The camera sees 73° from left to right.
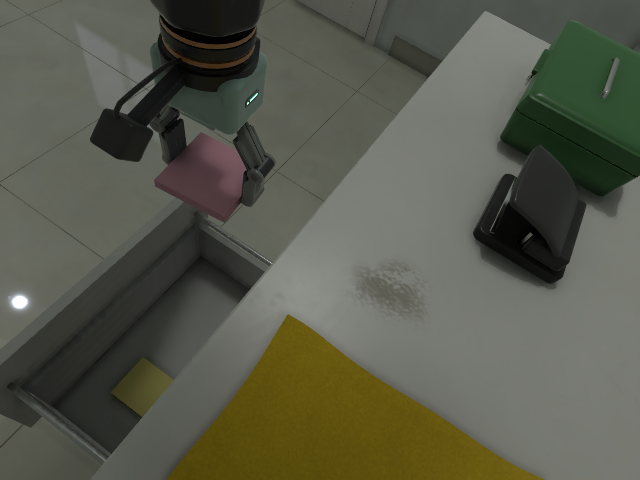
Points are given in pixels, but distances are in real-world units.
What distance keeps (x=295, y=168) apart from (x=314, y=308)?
47.06 inches

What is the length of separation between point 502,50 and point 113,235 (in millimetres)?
1115

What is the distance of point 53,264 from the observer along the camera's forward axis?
1.196 metres

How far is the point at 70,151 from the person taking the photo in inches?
55.24

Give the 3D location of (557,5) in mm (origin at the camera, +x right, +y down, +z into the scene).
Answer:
(862, -851, 1565)

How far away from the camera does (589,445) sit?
1.279 feet

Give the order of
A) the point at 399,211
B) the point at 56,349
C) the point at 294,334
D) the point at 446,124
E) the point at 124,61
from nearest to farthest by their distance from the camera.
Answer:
1. the point at 294,334
2. the point at 399,211
3. the point at 446,124
4. the point at 56,349
5. the point at 124,61

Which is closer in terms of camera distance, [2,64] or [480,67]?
[480,67]

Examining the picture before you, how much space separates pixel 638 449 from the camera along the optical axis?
0.397 m

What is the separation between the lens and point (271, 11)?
2041mm

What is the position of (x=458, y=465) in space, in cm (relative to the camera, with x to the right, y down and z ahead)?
(11.4, 18.6, 35.5)

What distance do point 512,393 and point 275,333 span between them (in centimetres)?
22.7

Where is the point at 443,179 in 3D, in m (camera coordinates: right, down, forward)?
(0.152, -0.075, 0.532)

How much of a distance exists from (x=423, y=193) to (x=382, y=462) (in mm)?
297

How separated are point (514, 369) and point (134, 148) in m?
0.382

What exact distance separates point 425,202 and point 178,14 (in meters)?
0.340

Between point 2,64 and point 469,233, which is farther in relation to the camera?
point 2,64

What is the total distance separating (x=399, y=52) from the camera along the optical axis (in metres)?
2.002

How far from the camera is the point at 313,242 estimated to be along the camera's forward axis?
446 mm

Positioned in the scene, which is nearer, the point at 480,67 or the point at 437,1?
the point at 480,67

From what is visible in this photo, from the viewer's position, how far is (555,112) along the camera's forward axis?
1.717 feet

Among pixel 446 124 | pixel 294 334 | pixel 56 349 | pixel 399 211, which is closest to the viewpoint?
pixel 294 334

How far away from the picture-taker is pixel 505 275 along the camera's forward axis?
1.551 ft
